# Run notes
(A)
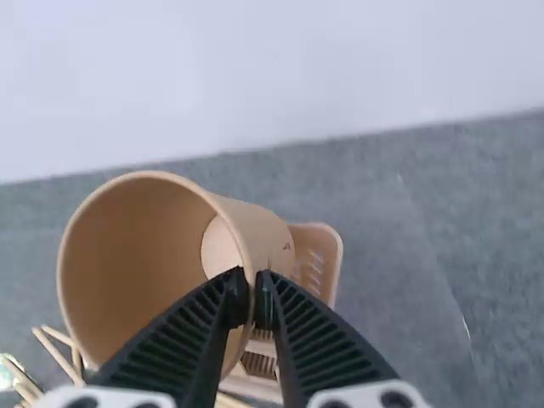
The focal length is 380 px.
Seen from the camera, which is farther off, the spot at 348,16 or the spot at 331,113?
The spot at 331,113.

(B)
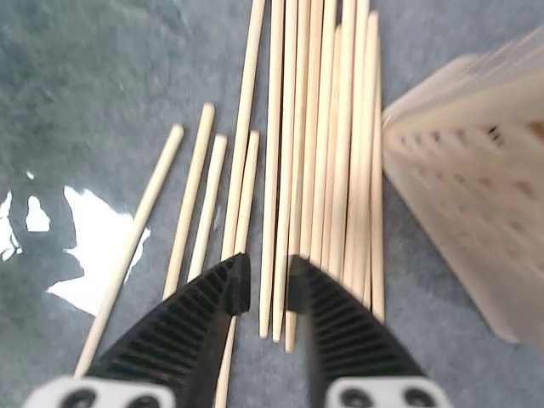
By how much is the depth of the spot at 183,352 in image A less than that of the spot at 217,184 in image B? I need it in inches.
3.9 inches.

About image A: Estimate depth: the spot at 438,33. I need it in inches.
16.9 inches.

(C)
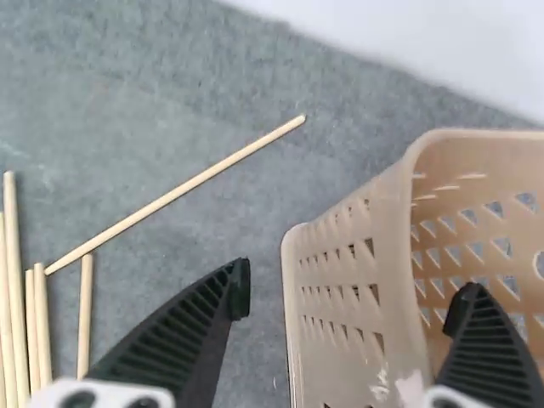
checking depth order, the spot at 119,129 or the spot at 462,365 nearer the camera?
The spot at 462,365.

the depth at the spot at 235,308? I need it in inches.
4.6 inches.

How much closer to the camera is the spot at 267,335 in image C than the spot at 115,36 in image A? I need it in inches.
5.3 inches.

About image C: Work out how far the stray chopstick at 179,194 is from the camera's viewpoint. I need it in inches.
9.9 inches.

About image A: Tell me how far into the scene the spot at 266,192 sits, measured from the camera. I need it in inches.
17.6 inches.

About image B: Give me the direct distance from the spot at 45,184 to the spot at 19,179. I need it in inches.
0.5 inches.

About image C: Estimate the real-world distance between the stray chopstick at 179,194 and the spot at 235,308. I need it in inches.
5.9 inches.

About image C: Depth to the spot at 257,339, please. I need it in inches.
9.7 inches.

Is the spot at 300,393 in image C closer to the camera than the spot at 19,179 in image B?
No.

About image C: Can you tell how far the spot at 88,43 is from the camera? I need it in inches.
10.2 inches.

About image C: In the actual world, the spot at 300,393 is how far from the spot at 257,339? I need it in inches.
1.6 inches.

